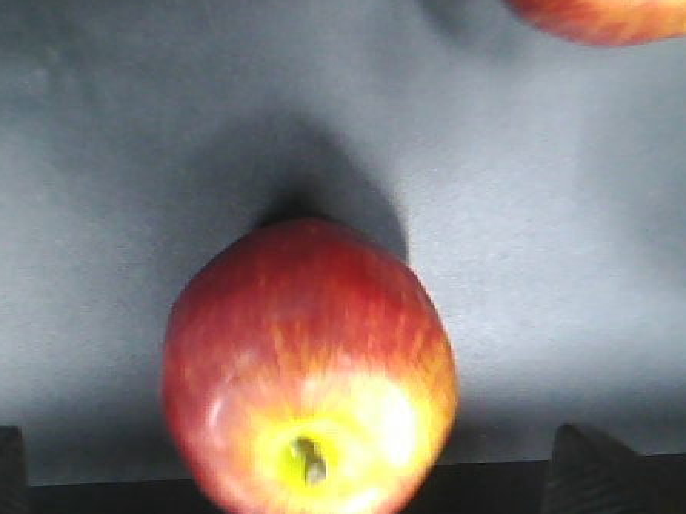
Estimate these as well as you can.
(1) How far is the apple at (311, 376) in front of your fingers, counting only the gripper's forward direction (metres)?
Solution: Around 0.043 m to go.
